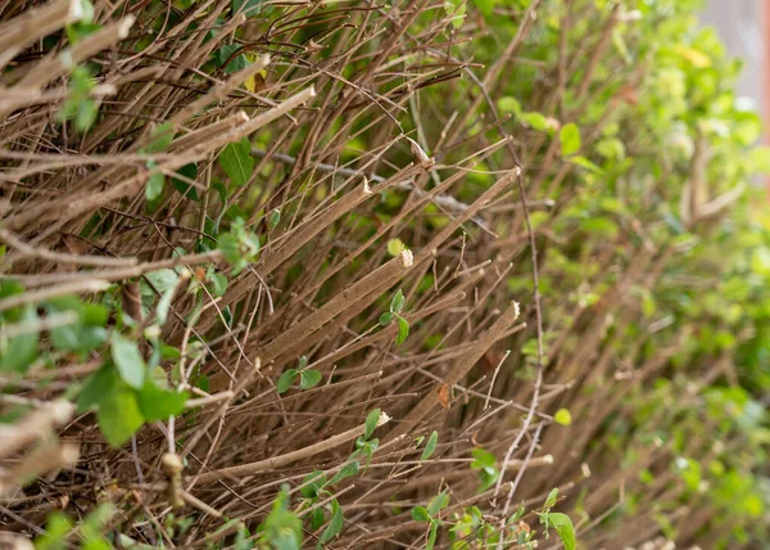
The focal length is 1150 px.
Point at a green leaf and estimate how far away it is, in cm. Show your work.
Pixel: (118, 415)
Edge pixels: (117, 446), (121, 384)
Size in the image = sqrt((121 - 117)**2 + (446 - 384)**2) = 62 px
Real size ~ 3.0 cm
Depth = focal length * real size / size in the image = 1150 * 3.0 / 62 = 55.6 cm
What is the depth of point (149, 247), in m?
0.809
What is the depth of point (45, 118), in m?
0.692
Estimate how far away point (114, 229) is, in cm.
79.0
